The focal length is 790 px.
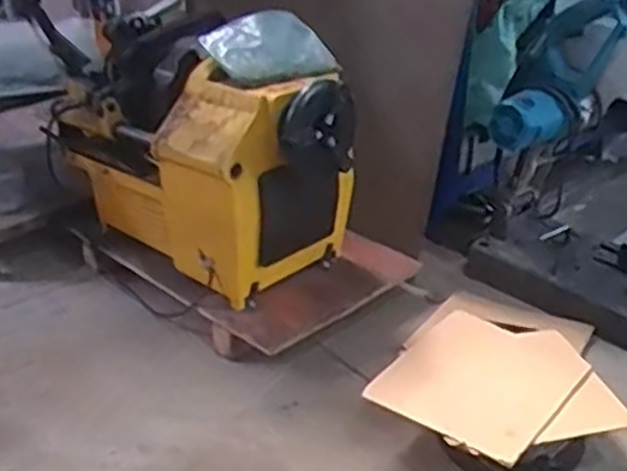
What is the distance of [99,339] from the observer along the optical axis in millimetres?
1501

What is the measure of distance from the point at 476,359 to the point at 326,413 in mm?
272

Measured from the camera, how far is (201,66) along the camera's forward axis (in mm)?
1392

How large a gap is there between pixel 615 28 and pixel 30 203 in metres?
1.247

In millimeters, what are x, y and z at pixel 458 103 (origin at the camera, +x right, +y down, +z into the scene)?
(305, -275, 1661)

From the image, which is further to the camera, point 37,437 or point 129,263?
point 129,263

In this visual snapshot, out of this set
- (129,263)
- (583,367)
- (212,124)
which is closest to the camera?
(583,367)

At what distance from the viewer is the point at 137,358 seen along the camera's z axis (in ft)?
4.727

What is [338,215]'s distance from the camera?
1.512 metres

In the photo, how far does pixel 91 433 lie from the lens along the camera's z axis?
1.269 meters

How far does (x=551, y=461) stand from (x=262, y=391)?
19.72 inches

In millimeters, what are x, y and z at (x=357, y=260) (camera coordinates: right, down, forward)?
(91, 52, 1618)

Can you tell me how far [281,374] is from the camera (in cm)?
140.7

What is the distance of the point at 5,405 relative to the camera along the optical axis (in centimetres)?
133.7

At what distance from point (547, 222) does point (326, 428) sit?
0.834 m

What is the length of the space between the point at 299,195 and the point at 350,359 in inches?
12.84

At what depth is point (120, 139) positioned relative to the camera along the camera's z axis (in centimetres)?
149.9

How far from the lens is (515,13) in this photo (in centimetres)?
178.4

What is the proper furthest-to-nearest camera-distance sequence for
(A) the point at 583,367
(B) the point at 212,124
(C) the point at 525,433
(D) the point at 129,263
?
1. (D) the point at 129,263
2. (B) the point at 212,124
3. (A) the point at 583,367
4. (C) the point at 525,433

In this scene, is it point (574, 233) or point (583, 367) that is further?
point (574, 233)

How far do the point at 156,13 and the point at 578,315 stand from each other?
103.8cm

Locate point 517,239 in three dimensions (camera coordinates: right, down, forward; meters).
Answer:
(0.449, 0.009, 1.714)
